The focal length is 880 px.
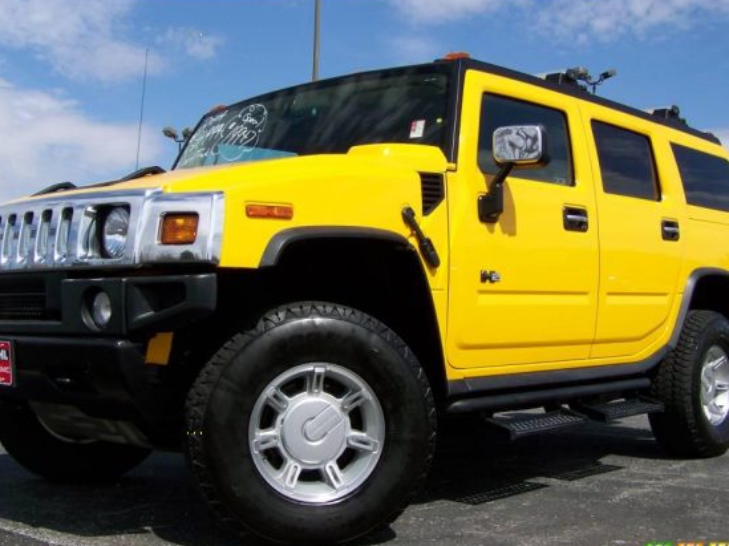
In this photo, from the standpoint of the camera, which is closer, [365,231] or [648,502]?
[365,231]

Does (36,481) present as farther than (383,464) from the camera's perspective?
Yes

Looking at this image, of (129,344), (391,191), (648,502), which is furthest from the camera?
(648,502)

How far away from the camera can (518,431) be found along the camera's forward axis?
3.98 m

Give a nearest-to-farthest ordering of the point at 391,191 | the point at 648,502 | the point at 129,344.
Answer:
the point at 129,344 < the point at 391,191 < the point at 648,502

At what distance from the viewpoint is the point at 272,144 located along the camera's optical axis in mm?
4615

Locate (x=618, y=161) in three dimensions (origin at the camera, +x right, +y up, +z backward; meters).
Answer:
(1.45, 0.64, -5.11)

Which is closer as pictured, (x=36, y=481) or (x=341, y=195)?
(x=341, y=195)

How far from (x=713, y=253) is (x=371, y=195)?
3.24 m

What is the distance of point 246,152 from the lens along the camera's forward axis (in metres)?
4.72

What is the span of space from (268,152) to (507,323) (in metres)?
1.52

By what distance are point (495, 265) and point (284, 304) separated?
1.12m

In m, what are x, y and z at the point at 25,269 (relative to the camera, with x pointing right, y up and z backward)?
(-1.32, 0.02, -3.41)

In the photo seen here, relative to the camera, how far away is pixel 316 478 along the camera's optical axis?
135 inches

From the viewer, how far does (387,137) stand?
417 centimetres

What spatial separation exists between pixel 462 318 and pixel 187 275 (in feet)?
4.41

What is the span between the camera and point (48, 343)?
10.4 ft

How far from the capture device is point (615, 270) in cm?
480

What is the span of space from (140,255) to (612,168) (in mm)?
2981

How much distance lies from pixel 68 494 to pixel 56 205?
1.62 meters

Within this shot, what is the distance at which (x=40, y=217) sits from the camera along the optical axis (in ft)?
11.2

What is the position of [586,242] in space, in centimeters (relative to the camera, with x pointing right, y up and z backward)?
(115, 16, -459)

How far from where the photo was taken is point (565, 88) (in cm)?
487
